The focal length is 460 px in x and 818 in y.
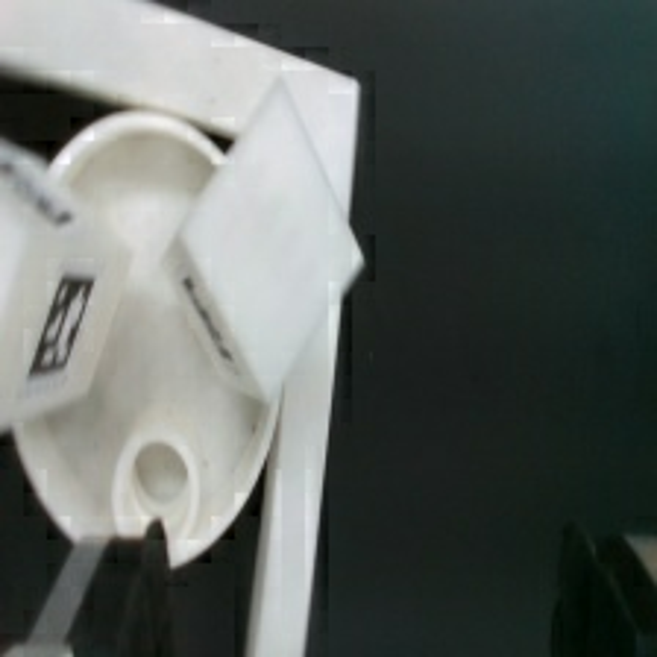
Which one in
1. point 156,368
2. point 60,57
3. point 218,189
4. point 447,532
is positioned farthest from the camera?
point 447,532

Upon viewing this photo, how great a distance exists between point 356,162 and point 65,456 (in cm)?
14.4

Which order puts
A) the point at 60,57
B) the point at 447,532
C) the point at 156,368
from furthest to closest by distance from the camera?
the point at 447,532, the point at 156,368, the point at 60,57

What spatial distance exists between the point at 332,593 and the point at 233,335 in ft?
0.45

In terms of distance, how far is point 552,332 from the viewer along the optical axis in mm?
253

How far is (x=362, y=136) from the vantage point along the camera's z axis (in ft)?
0.72

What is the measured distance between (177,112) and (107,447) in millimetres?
86

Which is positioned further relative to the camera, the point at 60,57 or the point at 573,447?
the point at 573,447

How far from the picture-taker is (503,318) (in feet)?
0.81

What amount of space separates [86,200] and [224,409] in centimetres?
7.2

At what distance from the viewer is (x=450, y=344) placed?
0.785 feet

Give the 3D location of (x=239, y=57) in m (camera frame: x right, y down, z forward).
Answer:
(-0.035, -0.056, 0.174)

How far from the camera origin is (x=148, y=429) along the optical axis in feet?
0.61

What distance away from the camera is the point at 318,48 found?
21.1 centimetres

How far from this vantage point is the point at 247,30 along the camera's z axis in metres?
0.20

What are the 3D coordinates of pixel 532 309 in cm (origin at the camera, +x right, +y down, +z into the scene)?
(10.7, -0.4, 24.9)

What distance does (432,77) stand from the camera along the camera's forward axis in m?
0.23

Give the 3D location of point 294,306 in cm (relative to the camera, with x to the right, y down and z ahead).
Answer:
(-1.0, -0.3, 12.5)

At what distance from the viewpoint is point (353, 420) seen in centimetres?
23.1

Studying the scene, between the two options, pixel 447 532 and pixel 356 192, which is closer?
pixel 356 192

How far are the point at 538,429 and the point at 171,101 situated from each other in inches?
8.18

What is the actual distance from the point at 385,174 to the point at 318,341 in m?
0.06

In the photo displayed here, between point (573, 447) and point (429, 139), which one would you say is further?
point (573, 447)
